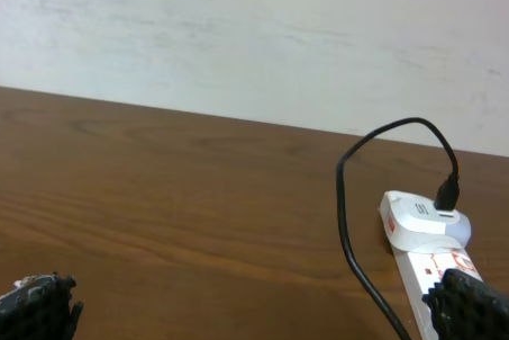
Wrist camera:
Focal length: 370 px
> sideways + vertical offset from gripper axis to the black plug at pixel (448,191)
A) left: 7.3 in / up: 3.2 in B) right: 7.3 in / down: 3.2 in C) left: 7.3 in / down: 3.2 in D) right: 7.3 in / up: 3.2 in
B
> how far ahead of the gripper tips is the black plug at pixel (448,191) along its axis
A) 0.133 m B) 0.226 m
B
